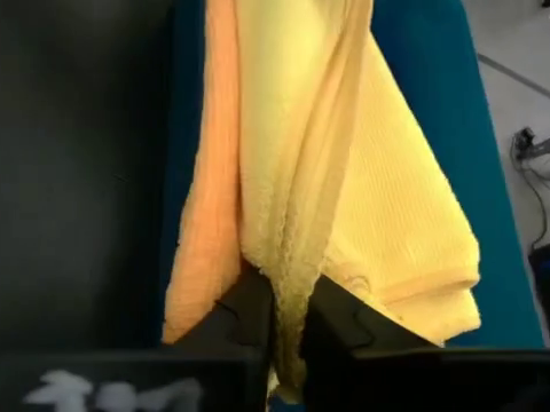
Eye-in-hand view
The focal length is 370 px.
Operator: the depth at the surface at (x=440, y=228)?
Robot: About 151 mm.
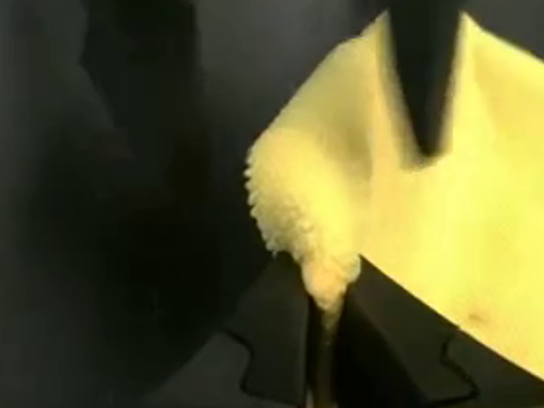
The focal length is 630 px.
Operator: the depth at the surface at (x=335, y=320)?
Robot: About 91 mm.
